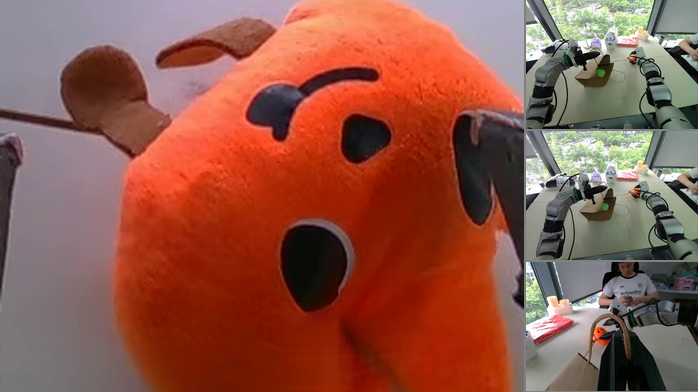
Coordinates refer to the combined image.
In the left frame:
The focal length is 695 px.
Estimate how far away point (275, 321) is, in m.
0.110
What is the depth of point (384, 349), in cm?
11.9
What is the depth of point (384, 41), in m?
0.124
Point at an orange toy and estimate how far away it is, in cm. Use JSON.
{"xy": [328, 214], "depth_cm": 11.2}
